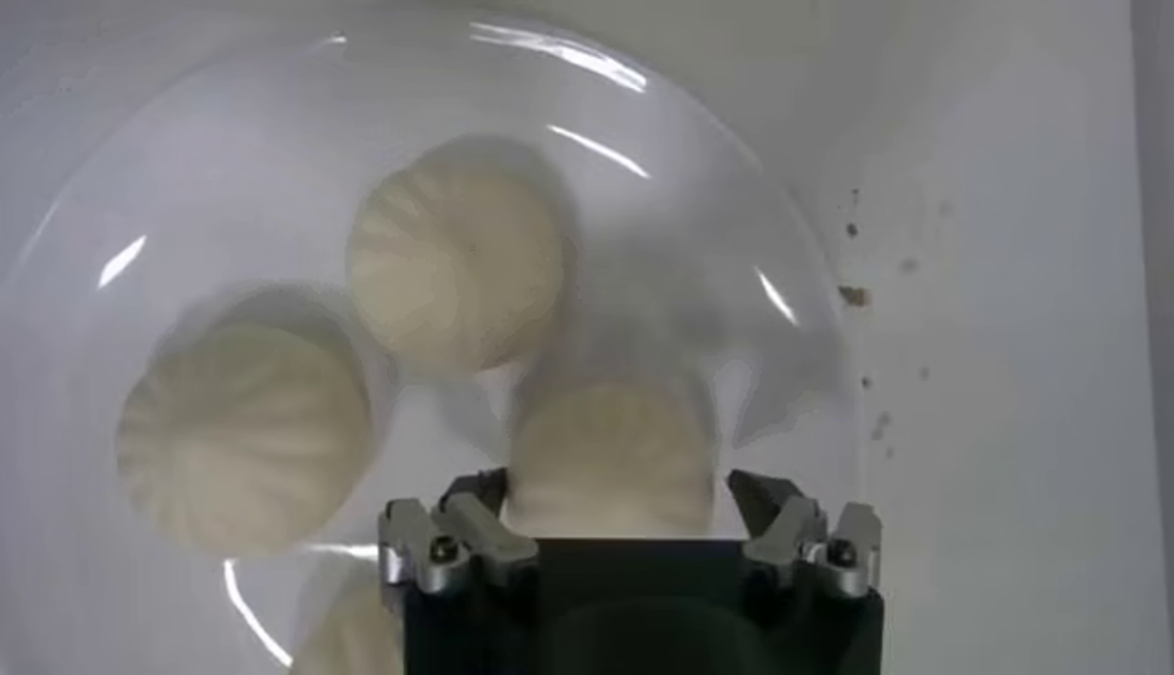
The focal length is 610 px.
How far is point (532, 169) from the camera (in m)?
0.243
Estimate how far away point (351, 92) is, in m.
0.230
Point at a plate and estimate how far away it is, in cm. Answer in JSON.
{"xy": [202, 213], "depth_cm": 22.3}
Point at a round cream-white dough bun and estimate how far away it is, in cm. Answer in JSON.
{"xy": [243, 424], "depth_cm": 19.0}
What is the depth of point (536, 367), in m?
0.241
